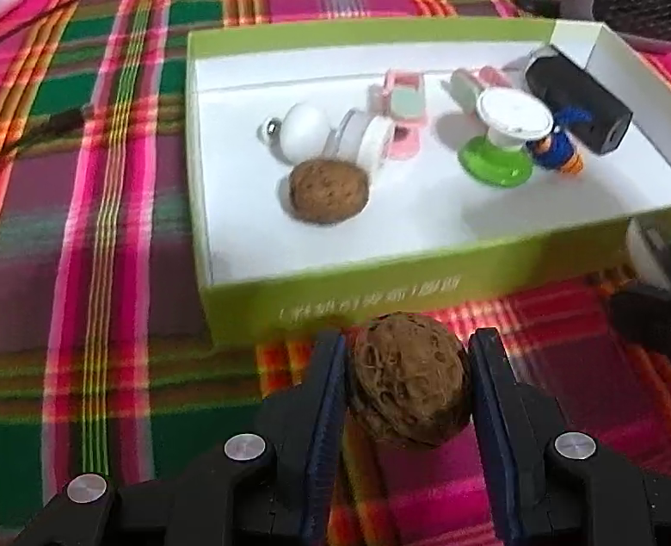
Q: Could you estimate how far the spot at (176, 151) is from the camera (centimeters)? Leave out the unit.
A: 22
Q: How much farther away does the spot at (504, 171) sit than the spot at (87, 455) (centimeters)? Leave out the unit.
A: 7
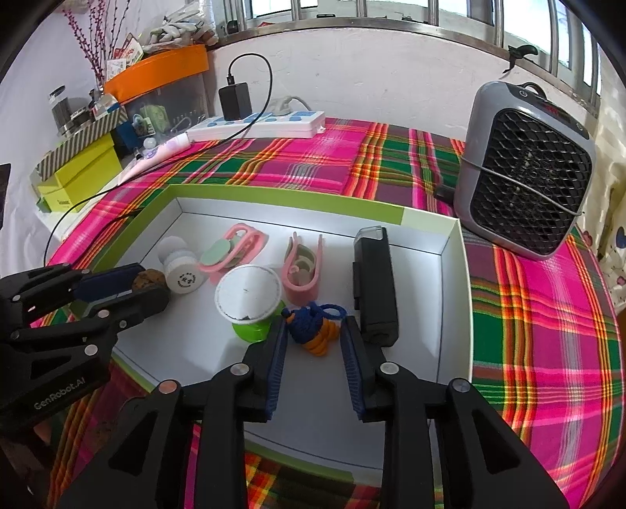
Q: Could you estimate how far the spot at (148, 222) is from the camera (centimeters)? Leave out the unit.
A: 17
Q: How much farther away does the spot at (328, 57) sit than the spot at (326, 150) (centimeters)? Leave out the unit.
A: 7
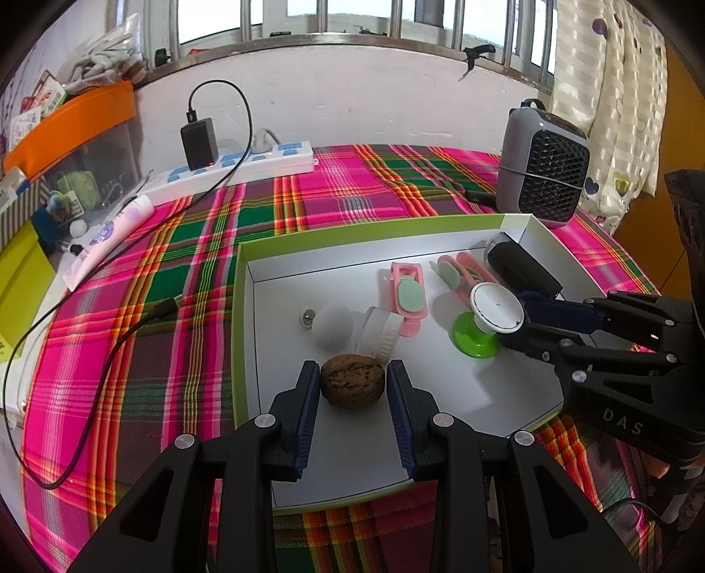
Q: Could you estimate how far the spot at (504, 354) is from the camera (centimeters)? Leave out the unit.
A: 14
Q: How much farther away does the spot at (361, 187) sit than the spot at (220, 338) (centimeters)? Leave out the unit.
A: 14
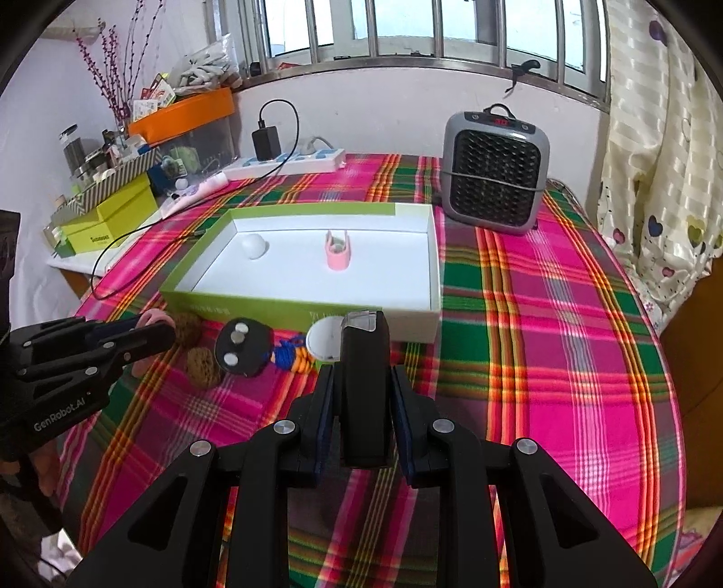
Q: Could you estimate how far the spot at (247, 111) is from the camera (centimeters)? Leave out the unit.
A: 55
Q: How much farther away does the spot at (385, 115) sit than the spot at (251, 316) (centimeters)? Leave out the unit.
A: 31
